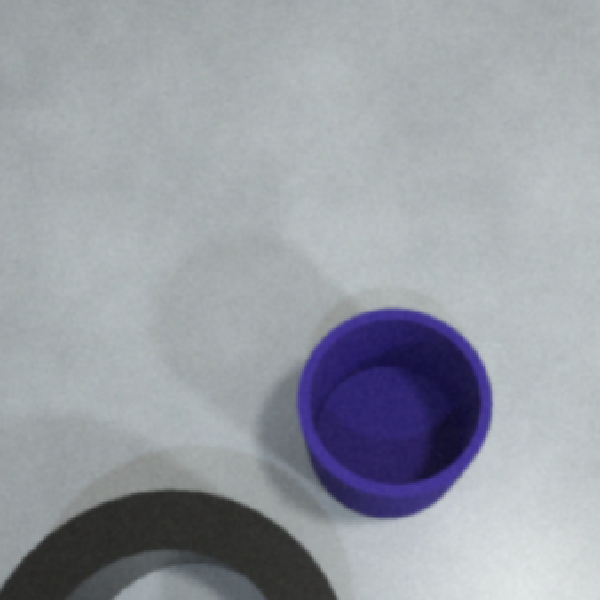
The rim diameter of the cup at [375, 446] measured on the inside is 2.1 in.
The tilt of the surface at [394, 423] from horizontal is 0 degrees.
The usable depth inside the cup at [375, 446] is 1.9 in.
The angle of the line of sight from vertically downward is 22 degrees.
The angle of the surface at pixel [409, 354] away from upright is 1 degree.
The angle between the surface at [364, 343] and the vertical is 1 degree.
